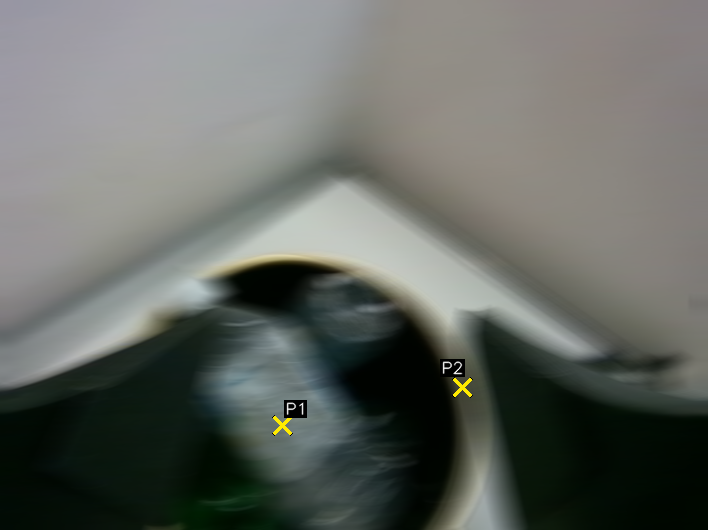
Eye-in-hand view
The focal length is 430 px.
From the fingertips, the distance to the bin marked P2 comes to 18.7 centimetres.
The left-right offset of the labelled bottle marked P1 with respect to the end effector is 3.7 centimetres to the left.
